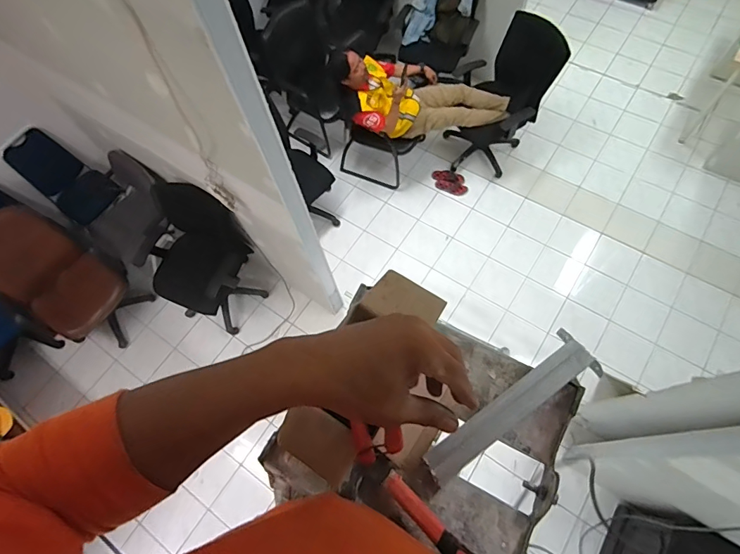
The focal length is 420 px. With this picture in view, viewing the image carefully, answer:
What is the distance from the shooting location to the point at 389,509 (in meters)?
0.44

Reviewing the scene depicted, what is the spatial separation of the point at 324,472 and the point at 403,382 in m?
0.16

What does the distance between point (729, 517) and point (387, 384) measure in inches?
80.32

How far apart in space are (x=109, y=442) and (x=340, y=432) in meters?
0.19

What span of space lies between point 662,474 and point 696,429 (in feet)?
1.25

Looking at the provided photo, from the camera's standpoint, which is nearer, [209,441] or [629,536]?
[209,441]

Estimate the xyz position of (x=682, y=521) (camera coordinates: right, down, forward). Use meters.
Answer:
(1.375, 1.079, 1.872)

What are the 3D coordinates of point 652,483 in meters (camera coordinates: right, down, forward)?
(1.225, 0.900, 1.847)

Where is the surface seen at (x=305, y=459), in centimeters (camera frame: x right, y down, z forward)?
(-6.2, 17.6, 40.8)

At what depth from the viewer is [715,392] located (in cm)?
138.3

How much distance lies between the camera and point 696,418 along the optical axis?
1.49m

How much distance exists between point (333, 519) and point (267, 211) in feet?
6.92

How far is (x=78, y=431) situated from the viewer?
0.929 ft

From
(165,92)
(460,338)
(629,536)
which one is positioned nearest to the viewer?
(460,338)

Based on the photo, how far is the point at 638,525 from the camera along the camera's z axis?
2184mm

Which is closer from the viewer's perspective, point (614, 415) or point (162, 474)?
point (162, 474)

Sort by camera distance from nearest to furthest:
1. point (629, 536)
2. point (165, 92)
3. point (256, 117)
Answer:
point (256, 117), point (165, 92), point (629, 536)

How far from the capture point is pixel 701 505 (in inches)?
66.37

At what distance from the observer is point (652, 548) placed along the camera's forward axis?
6.774 ft

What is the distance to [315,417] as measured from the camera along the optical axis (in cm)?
40.4

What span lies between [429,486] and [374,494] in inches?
2.32

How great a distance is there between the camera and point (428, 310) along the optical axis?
453 millimetres

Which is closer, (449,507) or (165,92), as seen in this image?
(449,507)
